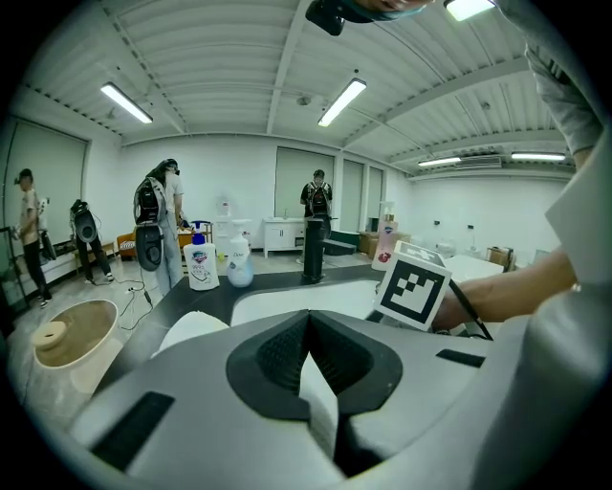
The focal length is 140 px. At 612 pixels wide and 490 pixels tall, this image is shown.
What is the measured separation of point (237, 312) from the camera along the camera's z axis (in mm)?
263

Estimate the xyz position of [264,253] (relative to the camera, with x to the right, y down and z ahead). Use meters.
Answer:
(-0.985, 0.281, 3.241)

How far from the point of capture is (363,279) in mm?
446

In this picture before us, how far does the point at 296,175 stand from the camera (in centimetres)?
344.8

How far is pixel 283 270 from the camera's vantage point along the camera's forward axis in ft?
7.87

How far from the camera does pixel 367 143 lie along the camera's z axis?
3.20 metres

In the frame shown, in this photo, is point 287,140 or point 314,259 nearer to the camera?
point 314,259

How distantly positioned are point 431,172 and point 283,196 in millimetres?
4848

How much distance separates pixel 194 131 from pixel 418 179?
6.60m

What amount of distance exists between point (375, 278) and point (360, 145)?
4216mm

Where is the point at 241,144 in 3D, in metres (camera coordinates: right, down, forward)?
(-1.504, -2.217, 2.784)

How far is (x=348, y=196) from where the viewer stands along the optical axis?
4039 mm

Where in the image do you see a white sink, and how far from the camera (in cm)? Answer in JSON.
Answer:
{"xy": [306, 300], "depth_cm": 33.2}

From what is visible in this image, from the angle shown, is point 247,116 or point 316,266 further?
point 247,116

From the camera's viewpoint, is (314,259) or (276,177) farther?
(276,177)

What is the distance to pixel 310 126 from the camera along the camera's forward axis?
8.950ft

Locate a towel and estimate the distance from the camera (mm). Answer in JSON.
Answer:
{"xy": [191, 330], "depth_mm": 132}

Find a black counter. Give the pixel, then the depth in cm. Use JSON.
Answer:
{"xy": [183, 296], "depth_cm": 26.6}

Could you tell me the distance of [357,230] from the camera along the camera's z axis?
4.37m

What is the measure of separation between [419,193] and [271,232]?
17.270ft
